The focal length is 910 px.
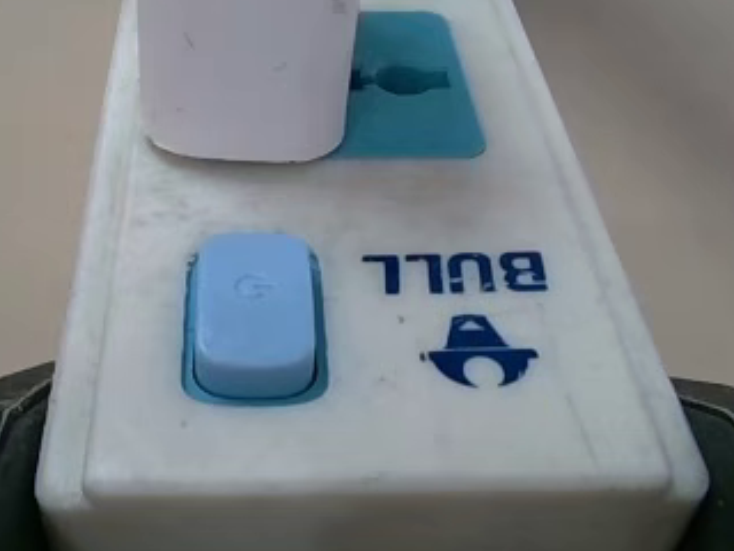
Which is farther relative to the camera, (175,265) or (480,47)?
(480,47)

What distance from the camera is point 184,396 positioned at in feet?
0.243

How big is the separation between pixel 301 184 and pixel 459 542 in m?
0.040

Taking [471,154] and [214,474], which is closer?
[214,474]

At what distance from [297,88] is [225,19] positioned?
0.010 m

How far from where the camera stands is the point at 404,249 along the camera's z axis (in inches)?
3.52

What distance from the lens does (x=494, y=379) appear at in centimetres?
7.8

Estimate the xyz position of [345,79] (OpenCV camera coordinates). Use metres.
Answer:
(-0.002, -0.021, 0.096)

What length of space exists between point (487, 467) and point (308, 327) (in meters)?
0.019

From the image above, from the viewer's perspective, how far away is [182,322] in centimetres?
8.0

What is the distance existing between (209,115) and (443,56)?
0.113 ft

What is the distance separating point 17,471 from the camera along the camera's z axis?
0.069 metres

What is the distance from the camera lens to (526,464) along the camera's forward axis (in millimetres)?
73

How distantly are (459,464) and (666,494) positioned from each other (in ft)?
0.054

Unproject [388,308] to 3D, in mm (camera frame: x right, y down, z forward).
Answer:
(2, 3, 84)

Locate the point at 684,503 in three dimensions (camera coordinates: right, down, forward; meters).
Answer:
(0.025, 0.018, 0.075)

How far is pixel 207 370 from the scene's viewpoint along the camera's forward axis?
0.074 metres

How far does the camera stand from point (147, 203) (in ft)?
0.297

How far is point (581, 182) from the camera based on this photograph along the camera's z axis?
99mm
